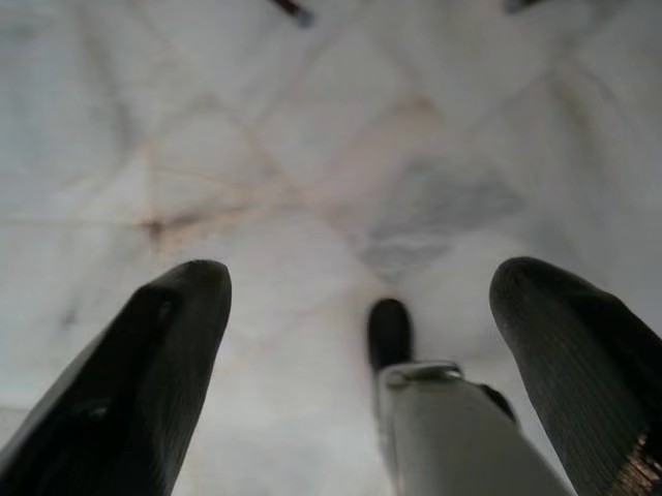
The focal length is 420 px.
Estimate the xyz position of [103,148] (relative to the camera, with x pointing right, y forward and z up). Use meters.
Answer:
(-0.438, 0.789, 0.193)

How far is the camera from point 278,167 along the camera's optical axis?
705 millimetres

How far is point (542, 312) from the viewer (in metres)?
0.080

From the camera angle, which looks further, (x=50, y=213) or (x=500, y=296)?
(x=50, y=213)

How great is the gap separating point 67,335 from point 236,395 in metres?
0.328

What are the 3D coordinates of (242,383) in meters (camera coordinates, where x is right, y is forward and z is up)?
(-0.150, 0.678, -0.216)

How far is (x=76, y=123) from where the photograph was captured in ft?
2.639

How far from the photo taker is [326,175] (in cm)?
69.4

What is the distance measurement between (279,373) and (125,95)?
0.598 metres

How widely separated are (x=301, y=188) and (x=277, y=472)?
17.91 inches

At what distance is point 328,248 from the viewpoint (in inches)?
26.73

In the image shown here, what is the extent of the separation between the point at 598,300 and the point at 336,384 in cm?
62.7

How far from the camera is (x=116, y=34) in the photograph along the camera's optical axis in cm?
81.2

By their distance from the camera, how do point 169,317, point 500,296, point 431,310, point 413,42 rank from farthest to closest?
point 413,42, point 431,310, point 500,296, point 169,317

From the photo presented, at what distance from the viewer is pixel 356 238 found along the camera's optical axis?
676 millimetres

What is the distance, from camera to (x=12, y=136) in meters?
0.816

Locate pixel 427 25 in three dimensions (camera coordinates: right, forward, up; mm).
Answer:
(170, 774, 418)

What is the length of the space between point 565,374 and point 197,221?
0.695 m

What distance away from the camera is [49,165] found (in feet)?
2.631

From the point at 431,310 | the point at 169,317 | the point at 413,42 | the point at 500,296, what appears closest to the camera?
the point at 169,317

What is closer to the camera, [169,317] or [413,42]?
[169,317]

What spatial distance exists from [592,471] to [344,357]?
2.013 ft

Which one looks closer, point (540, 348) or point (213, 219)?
point (540, 348)
